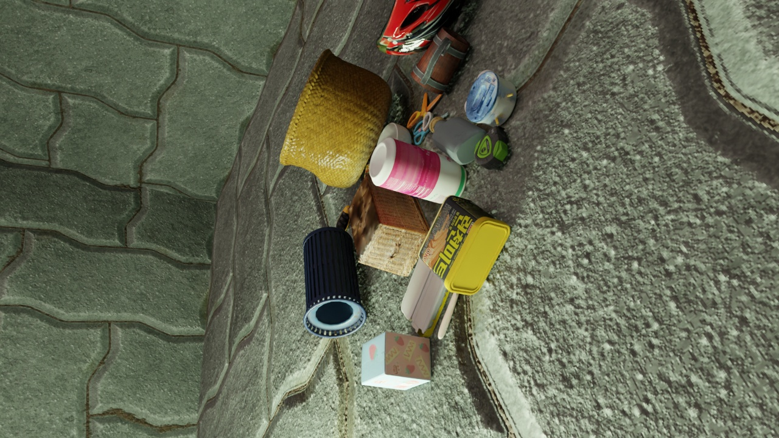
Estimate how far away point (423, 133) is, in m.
1.181
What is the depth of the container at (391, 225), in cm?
115.3
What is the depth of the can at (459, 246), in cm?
90.4
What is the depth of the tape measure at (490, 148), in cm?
93.9
